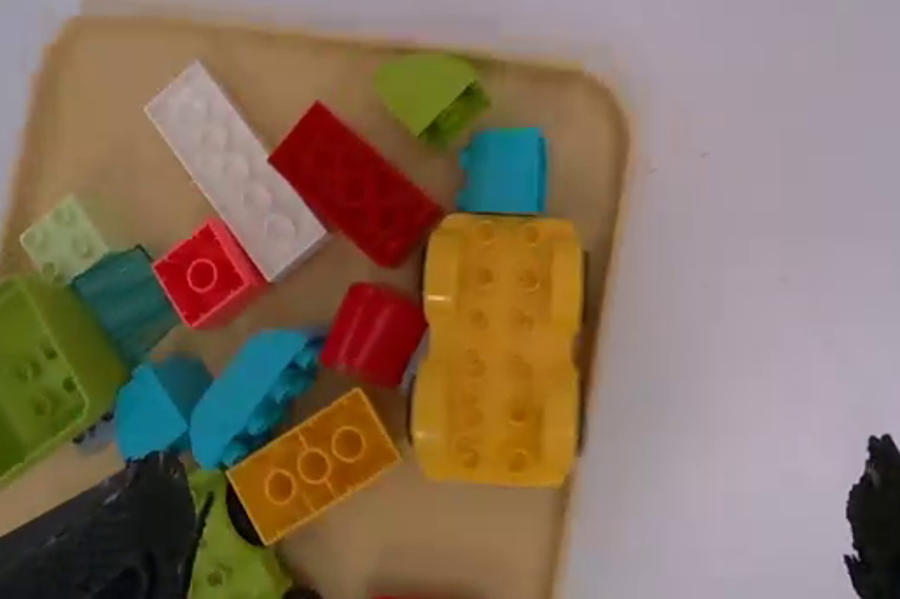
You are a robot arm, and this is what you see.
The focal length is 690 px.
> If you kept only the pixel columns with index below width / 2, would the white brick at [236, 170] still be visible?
Yes.
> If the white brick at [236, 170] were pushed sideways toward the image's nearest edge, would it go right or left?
Left.
